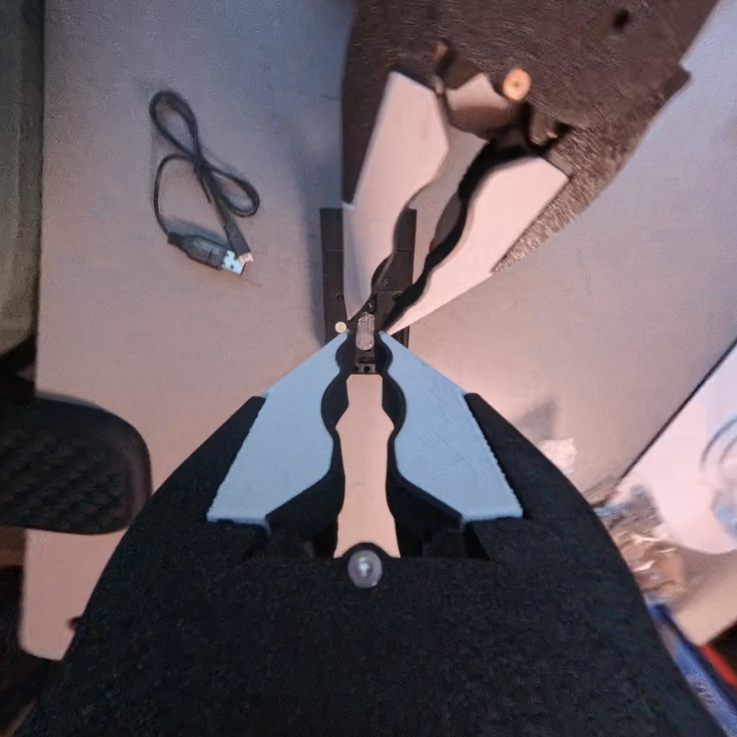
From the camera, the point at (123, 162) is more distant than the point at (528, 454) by 11 cm.
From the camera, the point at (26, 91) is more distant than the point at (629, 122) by 7 cm.
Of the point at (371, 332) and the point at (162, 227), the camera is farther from the point at (162, 227).
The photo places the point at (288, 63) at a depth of 17 cm.
